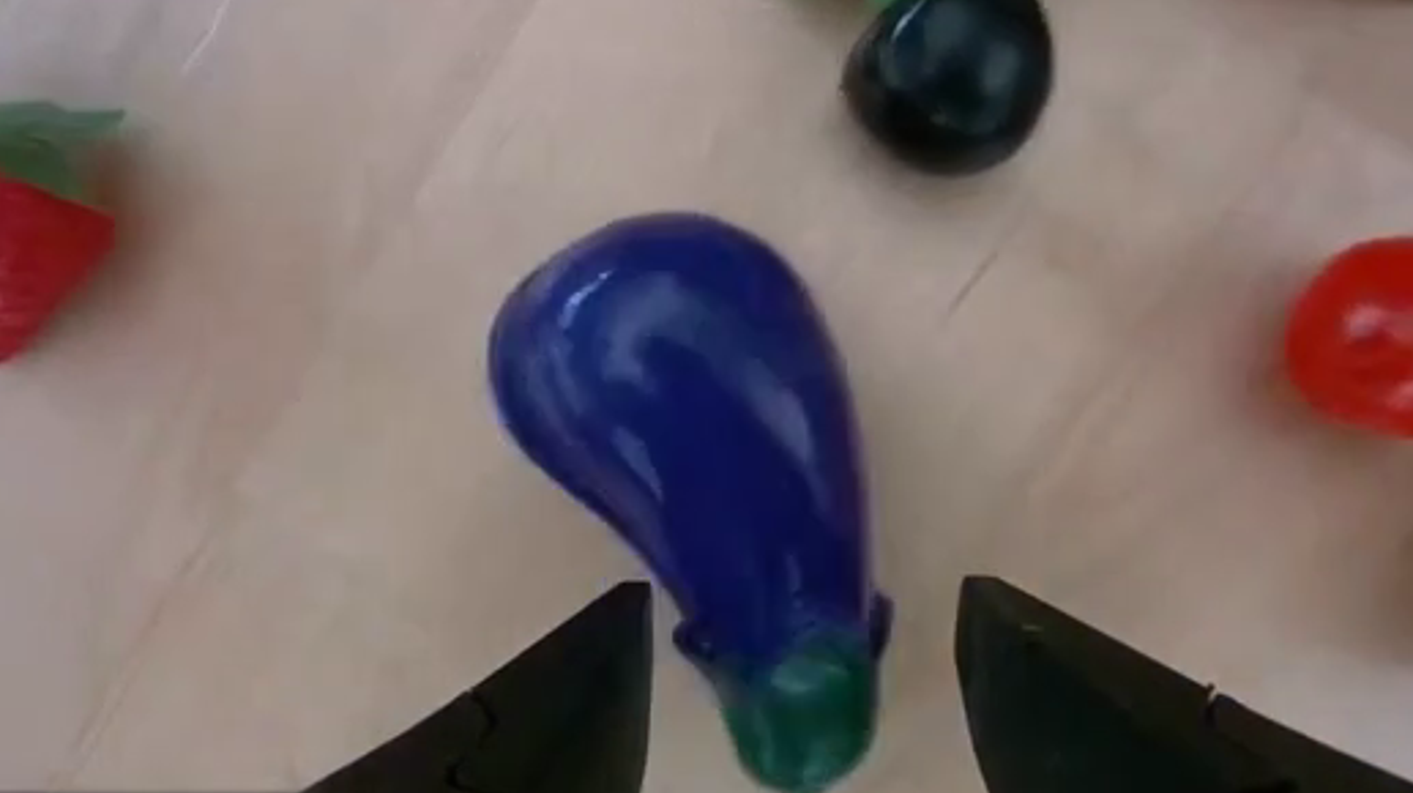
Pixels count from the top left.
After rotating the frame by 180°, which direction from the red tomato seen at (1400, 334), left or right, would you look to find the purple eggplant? right
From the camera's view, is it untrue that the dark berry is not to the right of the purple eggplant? yes
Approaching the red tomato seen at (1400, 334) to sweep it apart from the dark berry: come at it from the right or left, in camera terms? left
